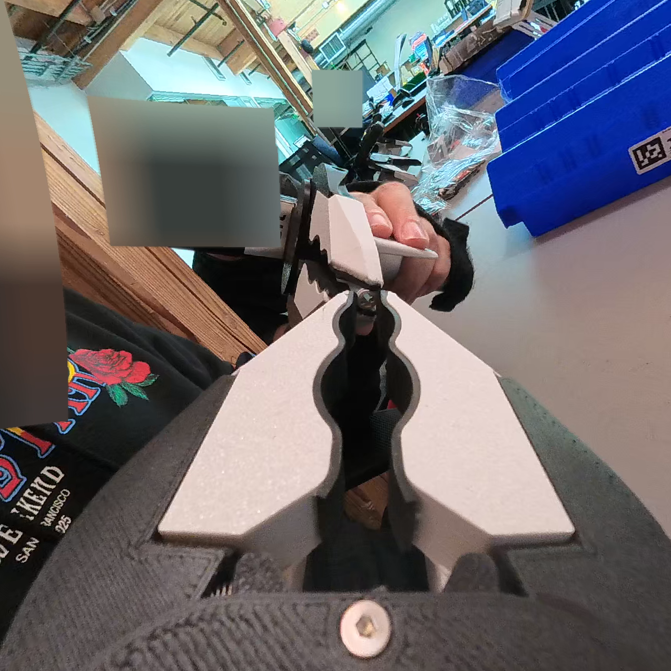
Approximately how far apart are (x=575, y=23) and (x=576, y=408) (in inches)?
34.85

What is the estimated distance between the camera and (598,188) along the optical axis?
15.84 inches

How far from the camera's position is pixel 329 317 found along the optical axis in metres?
0.115

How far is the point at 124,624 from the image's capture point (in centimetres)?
5.6

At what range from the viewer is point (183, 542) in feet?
0.213

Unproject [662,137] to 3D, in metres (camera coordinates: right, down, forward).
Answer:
(0.295, -0.179, 0.357)

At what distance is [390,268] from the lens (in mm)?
248

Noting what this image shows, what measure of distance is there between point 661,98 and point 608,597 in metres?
0.442

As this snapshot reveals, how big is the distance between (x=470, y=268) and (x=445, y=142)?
0.697 m

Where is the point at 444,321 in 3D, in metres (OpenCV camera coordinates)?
(0.122, -0.016, 0.455)

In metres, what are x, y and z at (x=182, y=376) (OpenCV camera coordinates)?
(-0.127, 0.034, 0.369)

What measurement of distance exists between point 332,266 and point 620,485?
12.4 centimetres

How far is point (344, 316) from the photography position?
119 mm

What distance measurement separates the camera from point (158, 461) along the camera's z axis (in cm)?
7.7

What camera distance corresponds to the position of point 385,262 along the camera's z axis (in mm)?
246

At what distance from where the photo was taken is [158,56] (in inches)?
196.34

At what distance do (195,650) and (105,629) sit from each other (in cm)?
1.4
